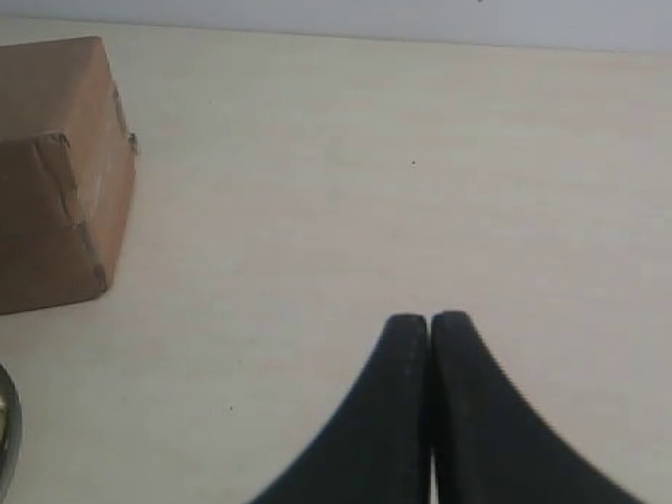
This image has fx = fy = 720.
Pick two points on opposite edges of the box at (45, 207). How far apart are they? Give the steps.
Actual span ≈ 15.8 cm
Endpoints: (45, 41), (45, 306)
Span in pixels = 306 − 41 = 265 px
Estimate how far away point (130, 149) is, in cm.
49.9
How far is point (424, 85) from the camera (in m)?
0.606
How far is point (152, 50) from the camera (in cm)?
68.4
